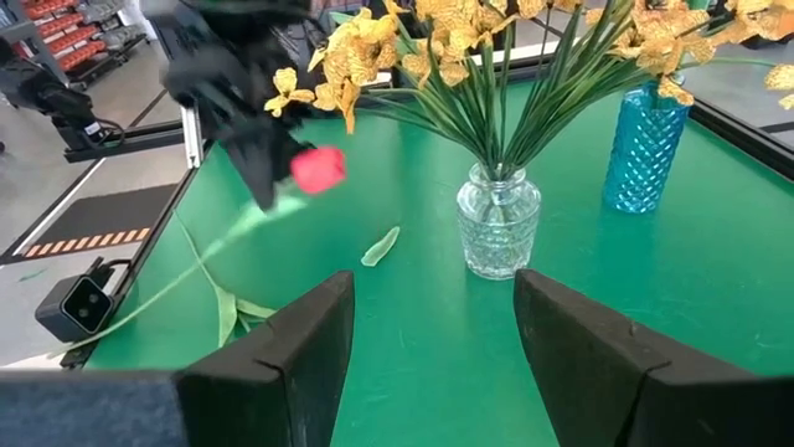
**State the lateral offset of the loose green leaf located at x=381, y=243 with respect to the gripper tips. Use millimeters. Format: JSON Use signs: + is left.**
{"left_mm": 26}

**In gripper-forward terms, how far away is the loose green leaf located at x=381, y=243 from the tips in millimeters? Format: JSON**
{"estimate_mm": 311}

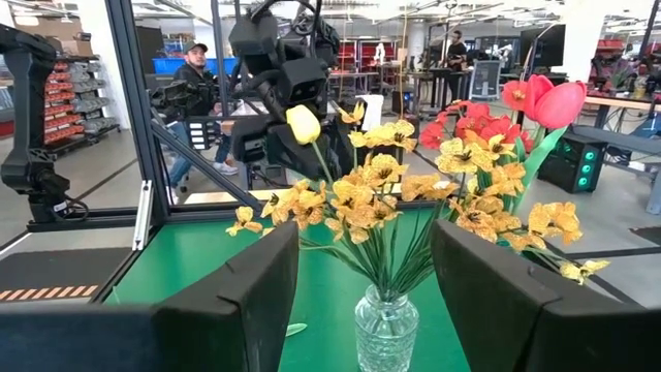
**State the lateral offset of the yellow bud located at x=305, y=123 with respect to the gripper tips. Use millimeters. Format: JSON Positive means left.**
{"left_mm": 39}

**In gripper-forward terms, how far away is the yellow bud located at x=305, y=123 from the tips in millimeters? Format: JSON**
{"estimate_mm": 299}

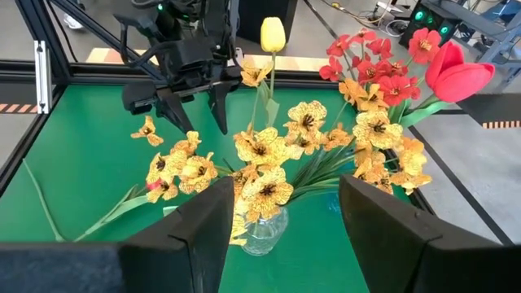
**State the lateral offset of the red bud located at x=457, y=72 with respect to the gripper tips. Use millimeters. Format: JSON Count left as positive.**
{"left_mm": -171}

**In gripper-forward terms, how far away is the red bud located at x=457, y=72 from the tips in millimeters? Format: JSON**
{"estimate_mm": 151}

